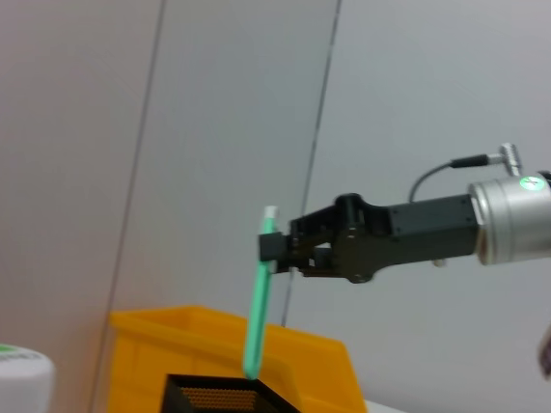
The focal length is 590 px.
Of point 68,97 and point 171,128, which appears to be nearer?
point 68,97

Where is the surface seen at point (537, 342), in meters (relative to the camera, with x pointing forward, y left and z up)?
(0.809, -0.352, -0.184)

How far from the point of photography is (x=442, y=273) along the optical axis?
2.839 ft

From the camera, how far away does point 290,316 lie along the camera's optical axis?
0.946 m

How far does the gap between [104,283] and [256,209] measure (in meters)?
0.298

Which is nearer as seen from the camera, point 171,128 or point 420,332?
point 171,128

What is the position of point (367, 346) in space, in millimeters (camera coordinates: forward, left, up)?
(895, -139, -213)

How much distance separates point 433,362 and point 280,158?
0.369 m

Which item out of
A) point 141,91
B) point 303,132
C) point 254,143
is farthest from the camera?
point 303,132

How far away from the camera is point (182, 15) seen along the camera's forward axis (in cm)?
62.8

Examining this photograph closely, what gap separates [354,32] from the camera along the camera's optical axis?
957 millimetres

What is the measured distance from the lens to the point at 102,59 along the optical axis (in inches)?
20.99

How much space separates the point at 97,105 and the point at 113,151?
47 millimetres

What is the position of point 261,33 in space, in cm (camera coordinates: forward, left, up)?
(77.2, 1.9, 22.6)

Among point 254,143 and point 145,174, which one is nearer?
point 145,174

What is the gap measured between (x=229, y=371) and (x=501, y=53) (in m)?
0.637

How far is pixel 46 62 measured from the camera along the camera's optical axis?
0.479 metres

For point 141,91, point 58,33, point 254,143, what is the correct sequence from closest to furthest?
point 58,33
point 141,91
point 254,143

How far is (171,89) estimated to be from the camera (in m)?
0.625

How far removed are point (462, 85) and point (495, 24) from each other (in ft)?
0.315

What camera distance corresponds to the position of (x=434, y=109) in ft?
2.936

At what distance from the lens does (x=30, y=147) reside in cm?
47.5

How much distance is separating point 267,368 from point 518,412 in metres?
0.500
